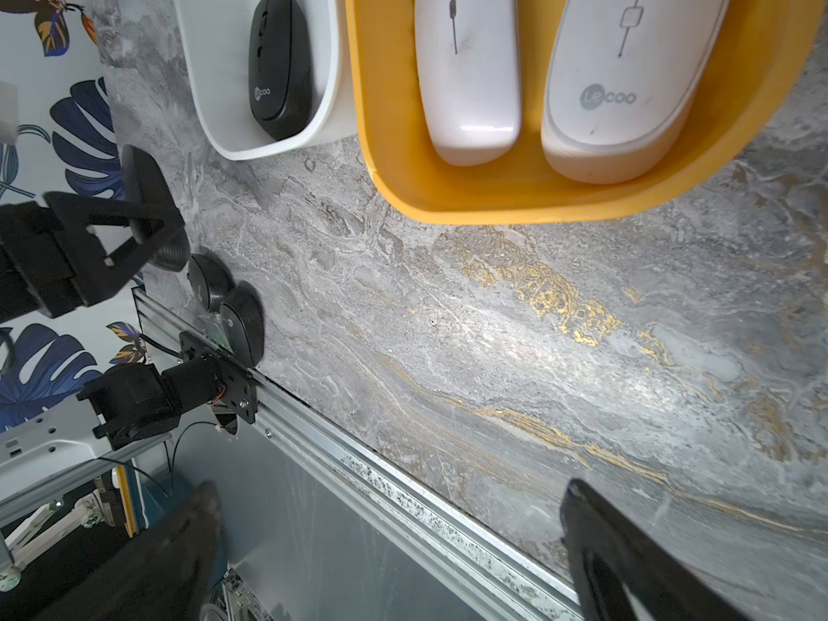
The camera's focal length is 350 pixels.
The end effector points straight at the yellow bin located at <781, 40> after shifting 10.4 centimeters to the right and 10.6 centimeters up.
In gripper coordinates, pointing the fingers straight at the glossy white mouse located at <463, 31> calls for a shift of 3.2 centimeters to the right and 12.4 centimeters up.
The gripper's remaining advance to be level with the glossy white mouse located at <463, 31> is 15.0 centimeters.
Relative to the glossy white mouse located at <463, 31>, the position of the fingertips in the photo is lower.
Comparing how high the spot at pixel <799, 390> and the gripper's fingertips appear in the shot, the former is higher.
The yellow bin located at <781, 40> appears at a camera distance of 9.5 centimeters.
